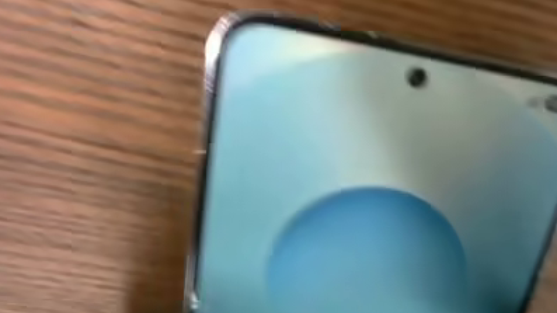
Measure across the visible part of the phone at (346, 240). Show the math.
Actual span ≈ 7.5 cm
Opposite edges: (197, 227), (544, 258)
Span in pixels = √((544 − 197)² + (258 − 227)²) = 348 px
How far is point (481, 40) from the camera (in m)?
0.086
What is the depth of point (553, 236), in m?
0.100
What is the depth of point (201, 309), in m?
0.098
